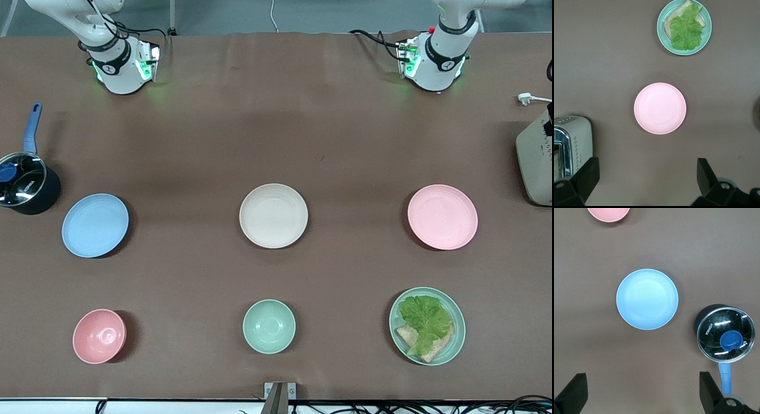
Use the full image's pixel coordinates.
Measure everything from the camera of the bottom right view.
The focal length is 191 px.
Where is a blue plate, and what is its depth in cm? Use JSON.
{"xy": [647, 299], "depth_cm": 63.6}
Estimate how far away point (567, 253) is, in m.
0.624
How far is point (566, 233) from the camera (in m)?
0.614
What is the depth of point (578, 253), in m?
0.623
